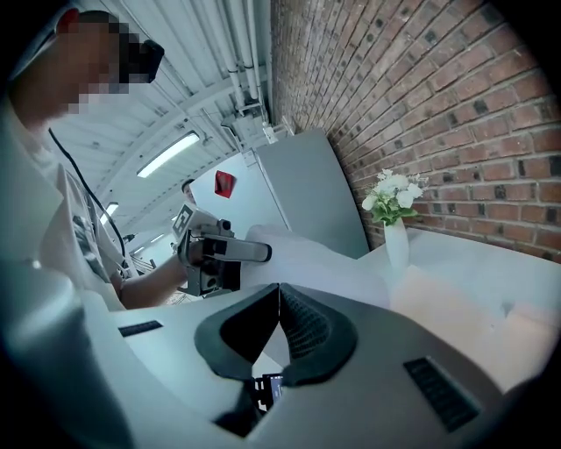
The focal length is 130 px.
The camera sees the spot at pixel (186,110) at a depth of 1235 mm.
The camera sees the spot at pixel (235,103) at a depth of 1736 mm.
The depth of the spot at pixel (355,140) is 662 mm.
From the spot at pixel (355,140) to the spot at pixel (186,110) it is 2054 mm.
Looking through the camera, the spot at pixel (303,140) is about 817 mm away.
